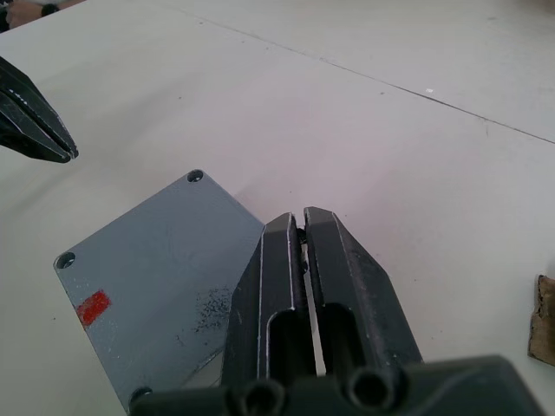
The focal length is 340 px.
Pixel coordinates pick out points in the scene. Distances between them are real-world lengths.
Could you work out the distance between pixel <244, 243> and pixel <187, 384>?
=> approximately 0.047 m
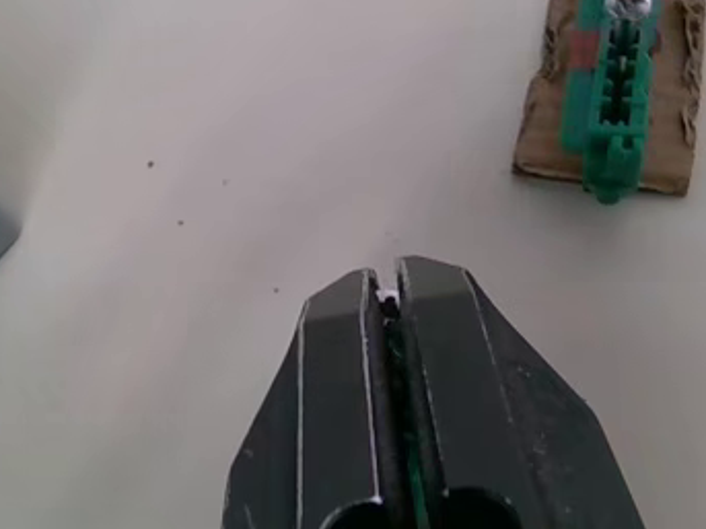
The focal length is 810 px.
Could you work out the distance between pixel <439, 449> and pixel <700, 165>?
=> approximately 0.072 m
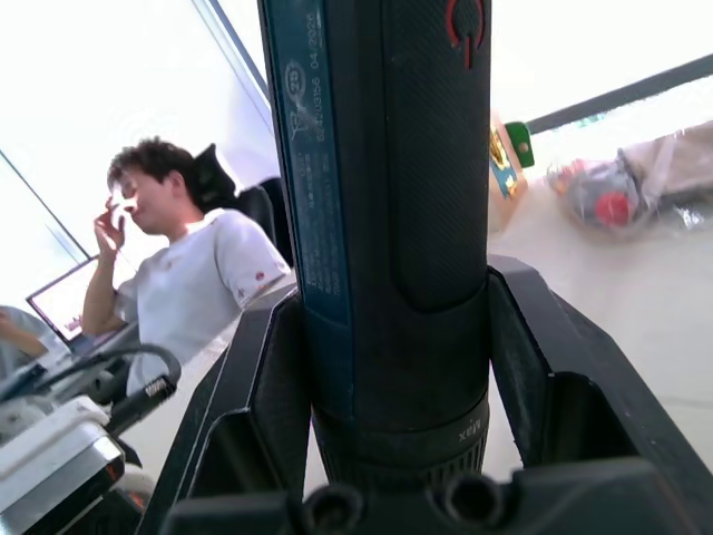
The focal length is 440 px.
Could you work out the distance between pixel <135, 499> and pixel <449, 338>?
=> approximately 0.142 m
